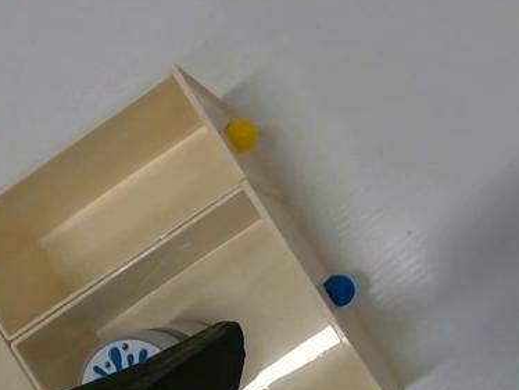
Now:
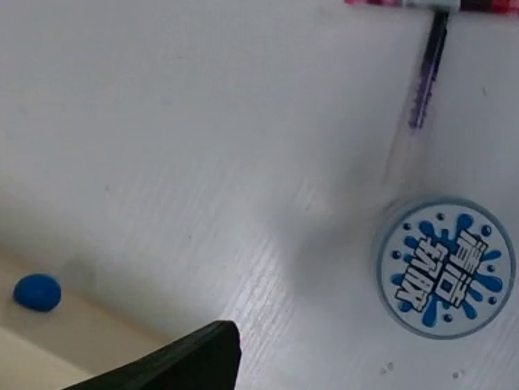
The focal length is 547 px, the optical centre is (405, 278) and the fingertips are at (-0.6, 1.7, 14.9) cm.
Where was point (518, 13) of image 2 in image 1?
out of view
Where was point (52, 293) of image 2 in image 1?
[348, 293]
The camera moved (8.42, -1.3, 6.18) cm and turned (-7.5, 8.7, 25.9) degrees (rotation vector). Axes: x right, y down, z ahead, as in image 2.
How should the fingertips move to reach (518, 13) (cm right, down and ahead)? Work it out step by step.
Same point in image 1: out of view, so can't triangulate
Depth ≈ 28.7 cm
Right of the camera = (x - centre x) * depth / focal length = (518 - 405) * 28.7 / 547 = 5.9 cm
Down from the camera = (y - centre y) * depth / focal length = (13 - 278) * 28.7 / 547 = -13.9 cm
From the fingertips = (right, down, depth) - fingertips = (5.9, -13.9, 28.7) - (-0.6, 1.7, 14.9) = (6.5, -15.6, 13.8) cm
Would the fingertips close on that exact spot? no
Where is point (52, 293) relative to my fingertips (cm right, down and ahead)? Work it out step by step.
Same point in image 1: (348, 293)
Lens distortion: small
With the camera's turn undone = (348, 293) rotated by (7.5, -8.7, -25.9) degrees = (261, 266)
Shift in x = 261 - 52 = 209 px
Pixels from centre = 261 - 405 = -144 px
Depth = (focal length * move right - pixels from centre * move ahead) / shift = (547 * 8.42 - (-144) * 6.18) / 209 = (4605.74 - (-889.92)) / 209 = 5495.66 / 209 = 26.3 cm
Right of the camera ≈ -17.2 cm
Down from the camera ≈ 0.7 cm
From the fingertips = (right, down, depth) - fingertips = (-17.2, 0.7, 26.3) - (-0.6, 1.7, 14.9) = (-16.6, -1.0, 11.4) cm
Would the fingertips close on that exact spot? no
